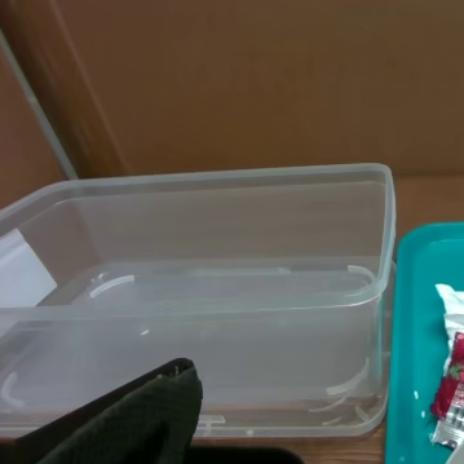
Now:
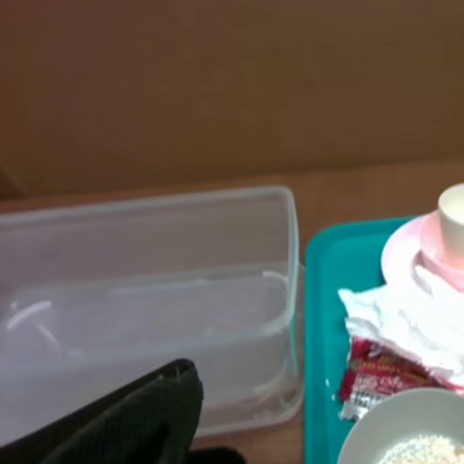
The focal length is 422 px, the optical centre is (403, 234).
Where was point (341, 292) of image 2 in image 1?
[440, 287]
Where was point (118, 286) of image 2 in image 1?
[199, 268]
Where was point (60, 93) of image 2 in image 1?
[178, 88]
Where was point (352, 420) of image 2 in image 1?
[447, 447]
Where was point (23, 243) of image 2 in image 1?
[118, 210]
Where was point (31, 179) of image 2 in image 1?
[145, 172]
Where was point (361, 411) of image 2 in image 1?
[460, 436]
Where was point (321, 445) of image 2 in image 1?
out of view
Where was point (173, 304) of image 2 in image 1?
[251, 290]
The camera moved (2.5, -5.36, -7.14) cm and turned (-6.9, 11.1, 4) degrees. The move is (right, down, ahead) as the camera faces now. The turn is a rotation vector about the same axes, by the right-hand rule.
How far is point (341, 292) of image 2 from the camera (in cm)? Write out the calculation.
In image 1: (440, 287)
Lens distortion: small
Without the rotation = (440, 287) rotated by (6.9, -11.1, -4) degrees = (360, 236)
Shift in y = 236 - 292 = -56 px
Pixels from centre = 236 - 234 = 2 px
Depth = (focal length × move down - pixels from centre × move ahead) / shift = (422 × (-5.36) - 2 × (-7.14)) / (-56) = (-2261.92 - (-14.28)) / (-56) = -2247.64 / (-56) = 40.1 cm
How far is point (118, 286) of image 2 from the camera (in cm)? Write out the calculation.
In image 1: (199, 268)
Lens distortion: small
Without the rotation = (199, 268) rotated by (6.9, -11.1, -4) degrees = (89, 237)
Shift in y = 237 - 286 = -49 px
Pixels from centre = 237 - 234 = 3 px
Depth = (focal length × move down - pixels from centre × move ahead) / shift = (422 × (-5.36) - 3 × (-7.14)) / (-49) = (-2261.92 - (-21.42)) / (-49) = -2240.5 / (-49) = 45.7 cm
